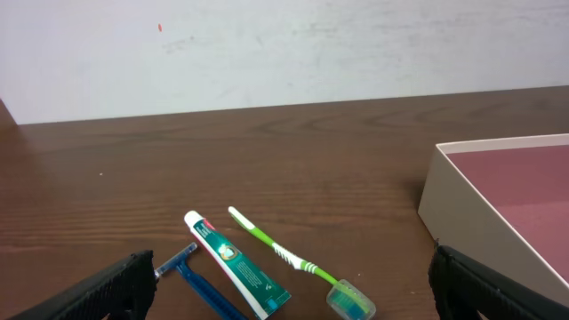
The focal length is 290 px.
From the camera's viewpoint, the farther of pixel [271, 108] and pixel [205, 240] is pixel [271, 108].
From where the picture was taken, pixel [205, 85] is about 581 mm away.
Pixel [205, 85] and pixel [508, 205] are 529 mm apart.
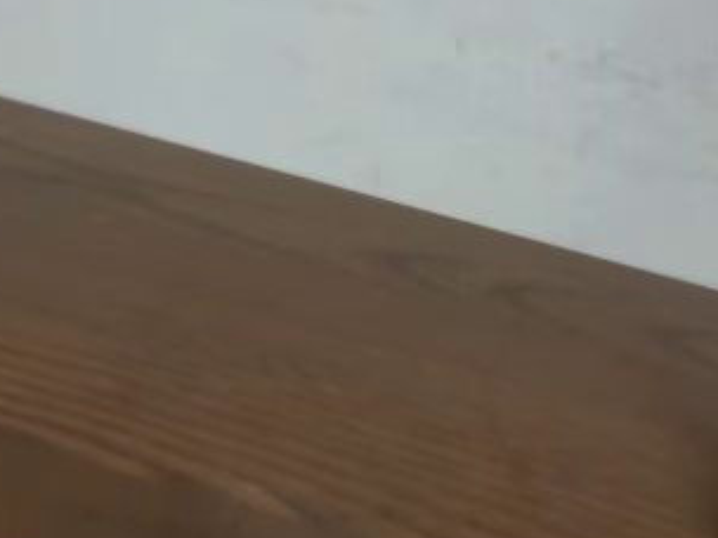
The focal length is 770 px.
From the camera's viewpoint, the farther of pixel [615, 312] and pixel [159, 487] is pixel [615, 312].
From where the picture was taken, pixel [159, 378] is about 383 mm away.
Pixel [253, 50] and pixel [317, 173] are 105 mm apart.
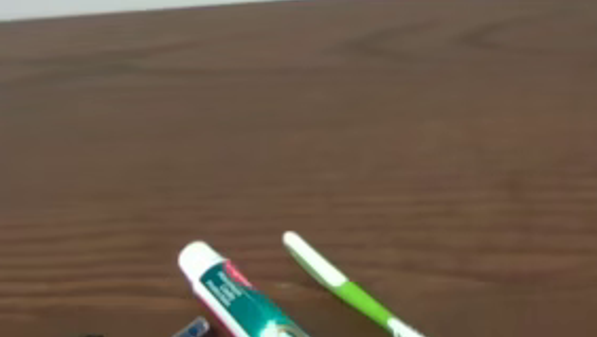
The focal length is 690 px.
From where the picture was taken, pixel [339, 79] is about 488 mm away.
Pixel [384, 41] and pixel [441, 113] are 112 mm apart.
